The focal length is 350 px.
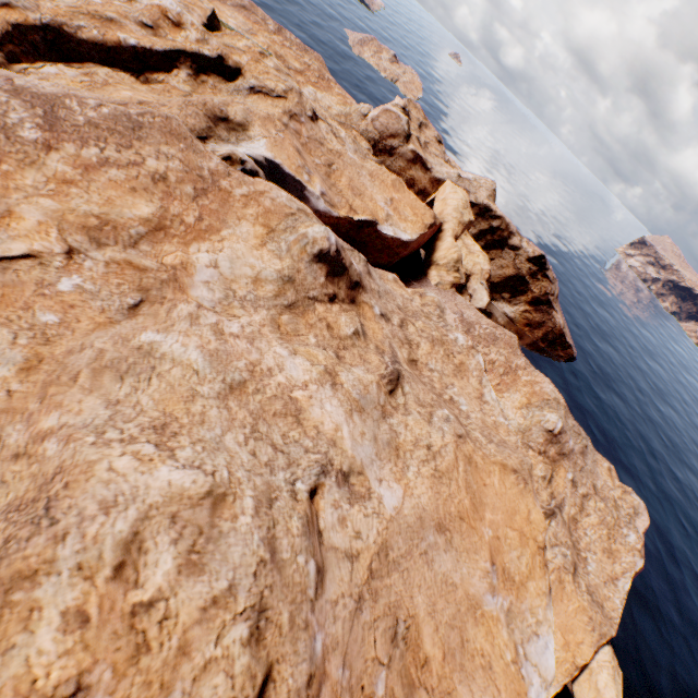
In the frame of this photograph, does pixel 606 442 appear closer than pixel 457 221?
No

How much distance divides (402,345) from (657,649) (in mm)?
43605

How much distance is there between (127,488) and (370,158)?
153ft

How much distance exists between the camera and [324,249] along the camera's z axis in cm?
2064

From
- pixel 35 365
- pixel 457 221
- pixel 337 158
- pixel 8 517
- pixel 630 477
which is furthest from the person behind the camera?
pixel 630 477

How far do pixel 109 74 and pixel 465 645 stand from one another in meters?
38.8

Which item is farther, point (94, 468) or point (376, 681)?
point (376, 681)

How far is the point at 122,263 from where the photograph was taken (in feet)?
50.3

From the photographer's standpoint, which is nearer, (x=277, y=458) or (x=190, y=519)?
(x=190, y=519)

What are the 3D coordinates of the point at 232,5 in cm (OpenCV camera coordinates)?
(-1496, -4417, 4494)

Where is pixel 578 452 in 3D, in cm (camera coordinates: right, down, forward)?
(2214, 994, 3366)

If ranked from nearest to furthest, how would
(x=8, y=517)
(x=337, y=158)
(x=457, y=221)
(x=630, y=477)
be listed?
(x=8, y=517)
(x=337, y=158)
(x=457, y=221)
(x=630, y=477)

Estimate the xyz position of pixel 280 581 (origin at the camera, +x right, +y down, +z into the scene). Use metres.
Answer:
(-2.02, 6.90, 10.34)

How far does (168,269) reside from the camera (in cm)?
1648

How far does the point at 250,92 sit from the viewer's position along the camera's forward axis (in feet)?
102

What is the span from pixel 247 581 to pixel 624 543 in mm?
35451

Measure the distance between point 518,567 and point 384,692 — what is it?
8822mm

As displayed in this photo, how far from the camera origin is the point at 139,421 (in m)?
11.6

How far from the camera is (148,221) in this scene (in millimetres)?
16906

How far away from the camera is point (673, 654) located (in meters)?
36.9

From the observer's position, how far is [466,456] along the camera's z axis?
18219mm

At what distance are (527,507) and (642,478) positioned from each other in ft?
174

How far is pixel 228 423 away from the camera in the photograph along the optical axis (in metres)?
13.0
